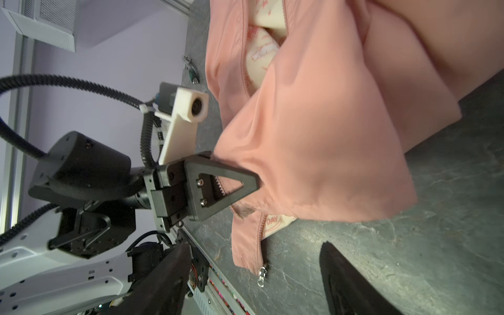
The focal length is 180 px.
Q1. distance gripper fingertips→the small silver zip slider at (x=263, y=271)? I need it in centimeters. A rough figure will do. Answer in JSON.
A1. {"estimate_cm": 23}

